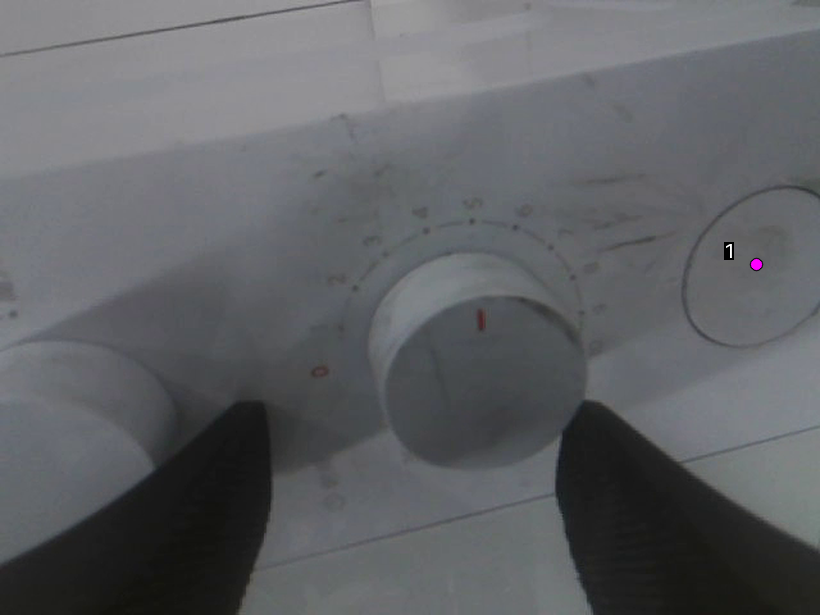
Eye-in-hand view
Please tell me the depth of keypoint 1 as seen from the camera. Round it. Approximately 5 in.
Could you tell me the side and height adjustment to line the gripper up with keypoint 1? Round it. 3 in to the right and 1 in up, roughly.
